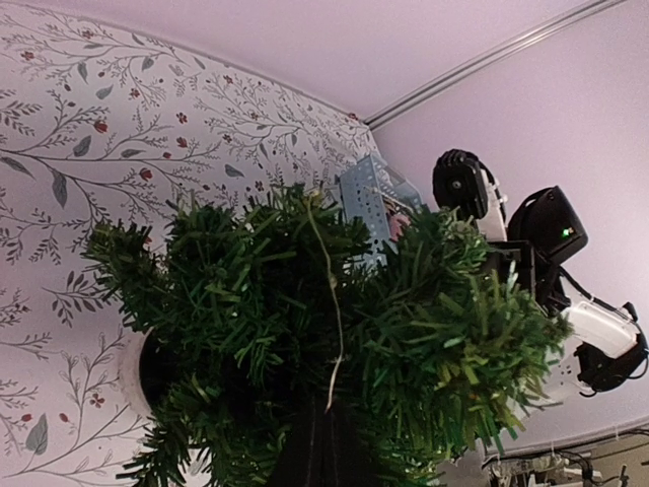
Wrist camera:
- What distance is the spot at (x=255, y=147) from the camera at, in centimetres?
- 49.4cm
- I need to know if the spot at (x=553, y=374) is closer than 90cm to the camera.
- yes
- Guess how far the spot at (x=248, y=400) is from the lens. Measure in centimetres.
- 12.5cm
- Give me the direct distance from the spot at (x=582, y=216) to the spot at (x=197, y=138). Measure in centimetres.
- 81.5cm
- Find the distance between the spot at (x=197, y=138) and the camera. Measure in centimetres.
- 40.9cm
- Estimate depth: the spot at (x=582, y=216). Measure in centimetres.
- 65.5cm
